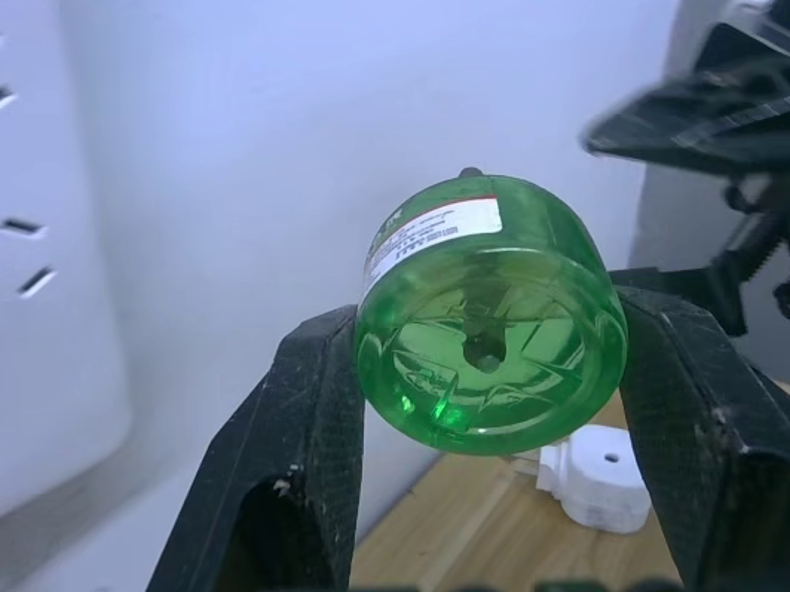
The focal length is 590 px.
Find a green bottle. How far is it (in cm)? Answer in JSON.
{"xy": [493, 333], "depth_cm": 9.0}
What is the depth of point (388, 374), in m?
0.092
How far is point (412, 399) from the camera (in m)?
0.095
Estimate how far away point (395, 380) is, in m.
0.093
